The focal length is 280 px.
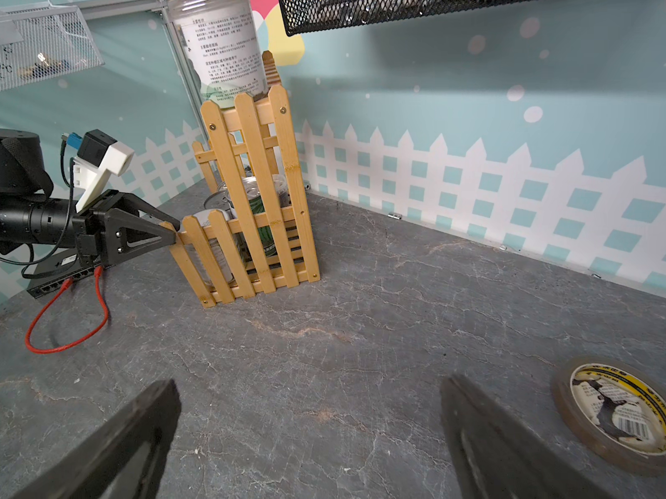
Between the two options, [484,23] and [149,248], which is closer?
[149,248]

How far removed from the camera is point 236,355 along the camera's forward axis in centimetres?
40.7

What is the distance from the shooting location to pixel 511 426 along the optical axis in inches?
2.96

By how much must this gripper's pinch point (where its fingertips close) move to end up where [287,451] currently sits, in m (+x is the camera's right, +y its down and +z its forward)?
(-0.046, 0.166, 0.224)

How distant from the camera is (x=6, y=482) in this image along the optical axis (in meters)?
0.308

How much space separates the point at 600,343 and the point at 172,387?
1.625ft

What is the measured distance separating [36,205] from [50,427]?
10.97 inches

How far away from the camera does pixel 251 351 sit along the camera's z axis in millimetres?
410

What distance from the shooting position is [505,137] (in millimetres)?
459

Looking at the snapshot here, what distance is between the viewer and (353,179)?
66.8cm

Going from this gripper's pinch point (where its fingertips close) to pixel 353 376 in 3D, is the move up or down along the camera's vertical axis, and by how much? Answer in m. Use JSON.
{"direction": "down", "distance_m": 0.108}

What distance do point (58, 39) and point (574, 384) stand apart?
0.889m

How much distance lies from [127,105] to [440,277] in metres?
0.813

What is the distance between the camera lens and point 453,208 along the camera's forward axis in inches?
22.62

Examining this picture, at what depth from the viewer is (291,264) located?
1.513 feet

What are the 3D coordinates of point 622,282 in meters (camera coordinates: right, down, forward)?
(0.454, 0.048, 0.488)

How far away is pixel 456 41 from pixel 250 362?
531 millimetres

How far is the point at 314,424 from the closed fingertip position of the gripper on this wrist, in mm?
283

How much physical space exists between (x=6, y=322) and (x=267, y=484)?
0.600 meters

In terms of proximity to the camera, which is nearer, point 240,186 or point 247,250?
point 240,186

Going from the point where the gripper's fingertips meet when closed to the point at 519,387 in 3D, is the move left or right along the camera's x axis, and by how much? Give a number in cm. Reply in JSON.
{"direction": "right", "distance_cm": 22.6}

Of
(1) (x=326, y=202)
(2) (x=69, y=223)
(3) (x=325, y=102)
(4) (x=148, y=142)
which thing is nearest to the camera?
(2) (x=69, y=223)

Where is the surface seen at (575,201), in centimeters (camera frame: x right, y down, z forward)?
(36.6, -6.9, 46.1)

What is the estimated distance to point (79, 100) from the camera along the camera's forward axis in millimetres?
572

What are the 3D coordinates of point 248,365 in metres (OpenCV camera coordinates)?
(-0.123, 0.155, 0.395)

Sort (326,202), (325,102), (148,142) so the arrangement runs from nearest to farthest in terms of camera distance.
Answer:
(325,102) → (326,202) → (148,142)
